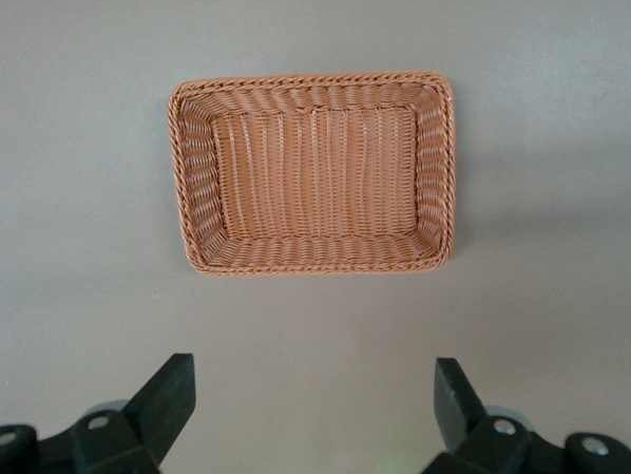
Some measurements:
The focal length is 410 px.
Q: Which way is the brown basket at (x=314, y=254) from the fingertips, left or right, and how far?
A: 2.5 cm left.
Q: How far from the camera would you say the brown basket at (x=314, y=254) is?
A: 54.9 cm.
